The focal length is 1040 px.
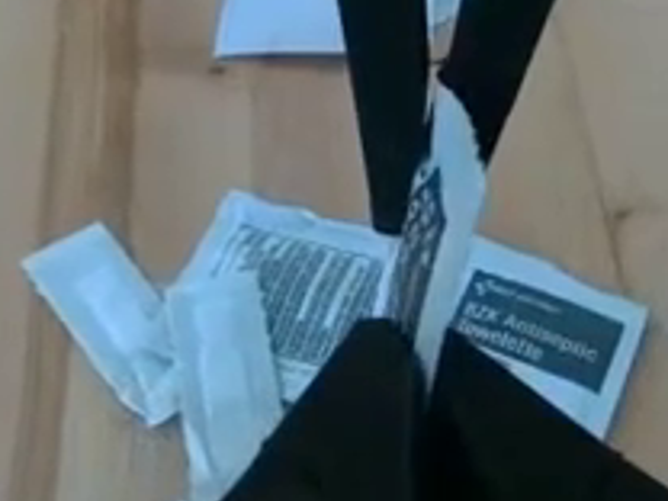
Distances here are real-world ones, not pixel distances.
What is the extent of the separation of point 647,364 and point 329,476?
17.8 cm

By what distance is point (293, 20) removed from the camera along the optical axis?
308 mm

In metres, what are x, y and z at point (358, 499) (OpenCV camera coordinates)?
(0.002, 0.016, 0.070)

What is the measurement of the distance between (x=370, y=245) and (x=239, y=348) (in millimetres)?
42

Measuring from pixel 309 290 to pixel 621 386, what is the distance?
0.242 ft

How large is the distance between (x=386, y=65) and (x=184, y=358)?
13.3cm

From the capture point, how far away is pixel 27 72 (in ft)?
0.98

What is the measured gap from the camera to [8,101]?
29.0 centimetres

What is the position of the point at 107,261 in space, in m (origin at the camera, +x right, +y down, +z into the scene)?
(-0.055, 0.002, 0.255)

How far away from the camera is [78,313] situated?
0.806 ft

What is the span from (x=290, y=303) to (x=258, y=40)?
9.4 centimetres

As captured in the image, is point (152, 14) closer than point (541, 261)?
No

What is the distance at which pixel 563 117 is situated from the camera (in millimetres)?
284

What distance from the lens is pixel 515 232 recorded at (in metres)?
0.26

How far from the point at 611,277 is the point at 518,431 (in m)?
0.18

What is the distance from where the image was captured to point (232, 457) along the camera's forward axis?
0.22 m

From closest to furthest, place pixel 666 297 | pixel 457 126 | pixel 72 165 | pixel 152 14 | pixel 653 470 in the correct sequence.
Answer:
pixel 457 126
pixel 653 470
pixel 666 297
pixel 72 165
pixel 152 14

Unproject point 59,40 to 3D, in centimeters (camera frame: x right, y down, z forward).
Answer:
(-8.2, -6.3, 30.6)

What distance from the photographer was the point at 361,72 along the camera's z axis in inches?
4.59

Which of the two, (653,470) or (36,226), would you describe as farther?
(36,226)

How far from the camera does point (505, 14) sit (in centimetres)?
11.3

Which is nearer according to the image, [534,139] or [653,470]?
[653,470]

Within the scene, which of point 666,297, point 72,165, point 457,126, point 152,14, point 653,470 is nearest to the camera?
point 457,126
